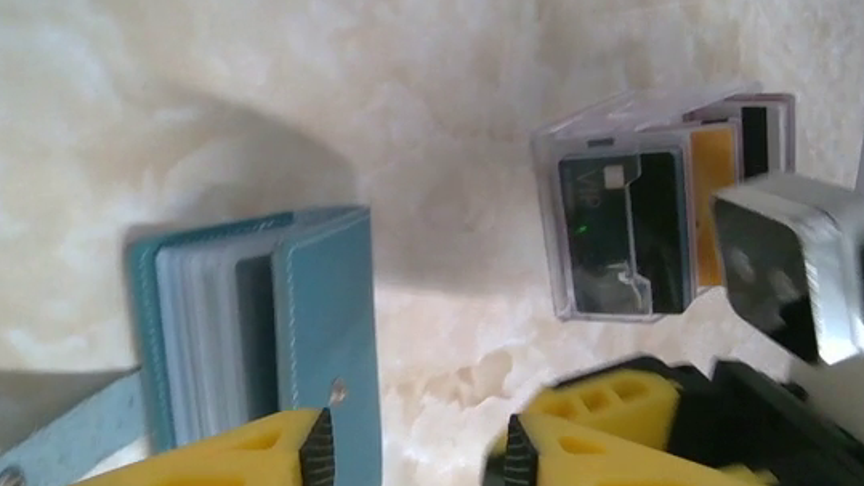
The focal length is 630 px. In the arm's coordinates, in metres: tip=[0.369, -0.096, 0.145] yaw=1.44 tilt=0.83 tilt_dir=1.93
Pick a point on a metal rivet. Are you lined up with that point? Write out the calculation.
Metal rivet: at (12, 485)
Going straight down, the gripper lands at: (119, 292)
Gap right in the picture ~ -0.032 m
Gap up in the picture ~ -0.047 m
Picture right, in the arm's axes = (cos(yaw), sin(yaw)) = (cos(1.44), sin(1.44)) = (0.130, 0.991)
Picture up, in the arm's axes = (-sin(yaw), cos(yaw)) = (-0.991, 0.130)
Move = gap right * picture right + gap up * picture up = -0.032 * (0.130, 0.991) + (-0.047) * (-0.991, 0.130) = (0.042, -0.038) m
Target = tip + move = (0.369, -0.096) + (0.042, -0.038) = (0.411, -0.134) m
Distance to move = sqrt(0.042**2 + (-0.038)**2) = 0.057 m
Lined up (within 0.02 m)? 0.057 >= 0.02, so no
